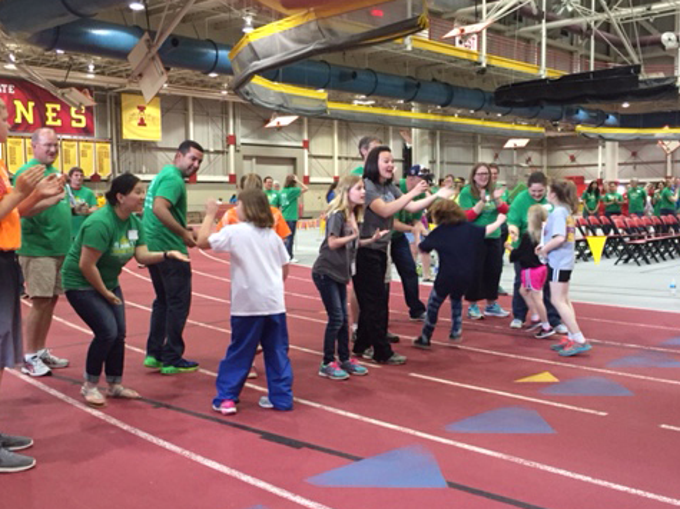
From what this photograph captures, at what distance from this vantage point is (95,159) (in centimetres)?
2405

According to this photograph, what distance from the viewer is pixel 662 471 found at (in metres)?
3.50

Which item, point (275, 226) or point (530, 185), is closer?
point (275, 226)

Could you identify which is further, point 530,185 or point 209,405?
point 530,185

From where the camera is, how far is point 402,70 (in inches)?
1068

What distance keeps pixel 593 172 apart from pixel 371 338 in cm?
3687

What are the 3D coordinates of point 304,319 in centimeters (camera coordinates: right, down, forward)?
(-43, 78, 810)

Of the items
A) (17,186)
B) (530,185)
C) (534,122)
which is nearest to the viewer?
(17,186)

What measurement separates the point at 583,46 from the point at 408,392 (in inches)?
1294

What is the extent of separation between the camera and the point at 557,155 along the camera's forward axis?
4109 centimetres

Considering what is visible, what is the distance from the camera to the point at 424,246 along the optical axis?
257 inches

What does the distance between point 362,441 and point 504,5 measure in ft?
55.6

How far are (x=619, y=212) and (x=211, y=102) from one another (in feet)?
56.3

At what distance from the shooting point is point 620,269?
43.9 feet

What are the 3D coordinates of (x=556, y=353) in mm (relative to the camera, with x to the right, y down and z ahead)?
(1992, 917, 6270)

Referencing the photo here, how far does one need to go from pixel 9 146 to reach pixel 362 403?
67.6 feet

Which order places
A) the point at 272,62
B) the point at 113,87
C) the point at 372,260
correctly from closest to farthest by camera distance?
the point at 372,260 → the point at 272,62 → the point at 113,87

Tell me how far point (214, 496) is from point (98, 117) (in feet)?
79.4

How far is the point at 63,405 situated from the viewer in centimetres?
466

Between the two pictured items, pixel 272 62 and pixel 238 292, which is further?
pixel 272 62

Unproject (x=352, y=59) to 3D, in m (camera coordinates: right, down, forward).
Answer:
(0.46, -7.04, 24.40)

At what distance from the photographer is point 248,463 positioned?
3.60 metres

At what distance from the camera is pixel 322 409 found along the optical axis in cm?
458
